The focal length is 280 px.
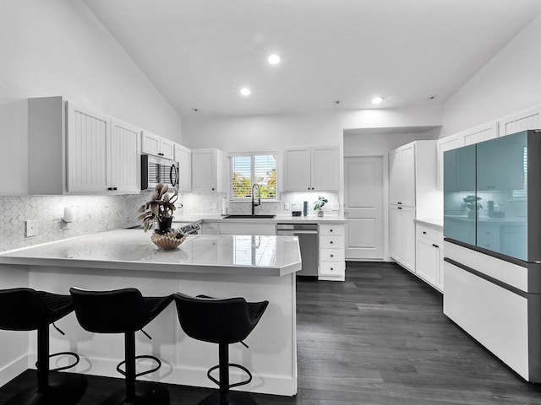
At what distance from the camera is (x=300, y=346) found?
2389 millimetres

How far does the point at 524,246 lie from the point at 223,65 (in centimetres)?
366

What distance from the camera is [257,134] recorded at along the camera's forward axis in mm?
4945

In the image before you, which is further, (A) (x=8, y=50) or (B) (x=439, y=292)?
(B) (x=439, y=292)

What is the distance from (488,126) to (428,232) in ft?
4.86

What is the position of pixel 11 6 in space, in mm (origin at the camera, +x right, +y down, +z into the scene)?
(-1939, -1471, 2090)

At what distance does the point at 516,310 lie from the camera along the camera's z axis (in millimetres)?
1962

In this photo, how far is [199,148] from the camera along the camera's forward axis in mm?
5008

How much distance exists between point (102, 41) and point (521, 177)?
13.4 feet

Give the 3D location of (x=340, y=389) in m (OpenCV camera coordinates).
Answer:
(0.47, 1.26, 1.88)

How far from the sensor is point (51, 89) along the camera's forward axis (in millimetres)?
2441

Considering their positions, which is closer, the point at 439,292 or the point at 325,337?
the point at 325,337

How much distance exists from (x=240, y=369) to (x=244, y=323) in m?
0.71

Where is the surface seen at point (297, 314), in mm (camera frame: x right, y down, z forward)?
(299, 1217, 3035)

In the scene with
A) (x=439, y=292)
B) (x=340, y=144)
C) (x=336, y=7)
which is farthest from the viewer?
(x=340, y=144)

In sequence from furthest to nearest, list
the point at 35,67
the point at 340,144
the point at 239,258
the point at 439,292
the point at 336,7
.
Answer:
the point at 340,144, the point at 439,292, the point at 336,7, the point at 35,67, the point at 239,258

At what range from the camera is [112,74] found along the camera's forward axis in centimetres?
325

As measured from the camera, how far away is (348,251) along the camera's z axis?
5.45 metres

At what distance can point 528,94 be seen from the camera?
2.82 m

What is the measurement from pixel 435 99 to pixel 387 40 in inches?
66.0

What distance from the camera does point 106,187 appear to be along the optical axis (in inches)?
102

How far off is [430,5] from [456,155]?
151cm

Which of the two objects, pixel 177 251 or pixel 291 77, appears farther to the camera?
pixel 291 77
